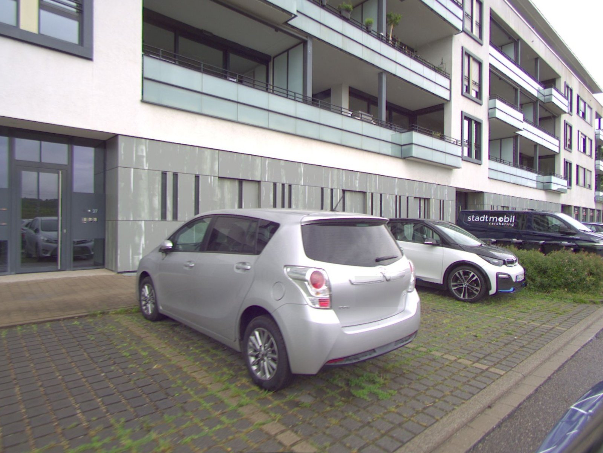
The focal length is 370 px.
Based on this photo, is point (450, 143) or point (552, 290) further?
point (450, 143)

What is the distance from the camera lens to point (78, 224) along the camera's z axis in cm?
911

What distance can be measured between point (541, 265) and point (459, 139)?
45.9 ft

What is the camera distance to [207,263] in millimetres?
4140

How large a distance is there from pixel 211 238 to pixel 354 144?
38.2 ft

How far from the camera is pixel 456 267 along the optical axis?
774 centimetres

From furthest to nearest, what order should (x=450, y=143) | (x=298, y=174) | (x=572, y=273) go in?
(x=450, y=143), (x=298, y=174), (x=572, y=273)

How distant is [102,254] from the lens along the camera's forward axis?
9.67 meters

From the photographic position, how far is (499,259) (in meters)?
7.30

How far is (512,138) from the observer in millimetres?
28900

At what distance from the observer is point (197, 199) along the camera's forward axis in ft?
33.6

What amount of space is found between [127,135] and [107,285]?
3.57 metres

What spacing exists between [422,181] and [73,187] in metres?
15.0

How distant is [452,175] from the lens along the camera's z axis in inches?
810

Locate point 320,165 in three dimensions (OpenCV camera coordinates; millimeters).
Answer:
(684, -2108, 13596)

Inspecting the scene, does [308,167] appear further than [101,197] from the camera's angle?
Yes

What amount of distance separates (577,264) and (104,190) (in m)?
11.2

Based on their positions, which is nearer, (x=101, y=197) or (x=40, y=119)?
(x=40, y=119)

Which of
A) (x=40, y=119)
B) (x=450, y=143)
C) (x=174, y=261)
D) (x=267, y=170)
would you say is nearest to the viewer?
(x=174, y=261)

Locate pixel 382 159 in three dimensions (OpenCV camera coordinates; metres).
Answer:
(3.43, -2.77, 16.20)

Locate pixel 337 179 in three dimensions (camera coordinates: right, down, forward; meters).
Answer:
(1.34, -1.69, 14.21)

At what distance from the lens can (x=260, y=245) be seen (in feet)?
11.8

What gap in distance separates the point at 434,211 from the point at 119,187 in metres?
15.3
